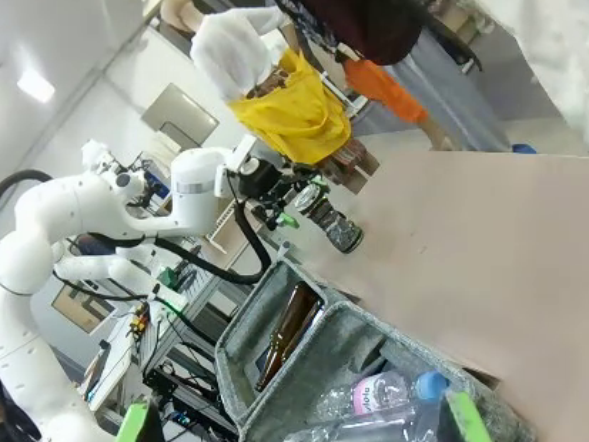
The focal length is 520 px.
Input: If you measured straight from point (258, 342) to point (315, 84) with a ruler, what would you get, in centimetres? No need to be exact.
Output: 171
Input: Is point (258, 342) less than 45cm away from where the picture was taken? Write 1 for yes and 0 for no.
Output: 0
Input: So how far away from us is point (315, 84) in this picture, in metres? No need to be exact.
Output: 2.38
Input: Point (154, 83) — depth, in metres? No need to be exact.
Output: 5.54
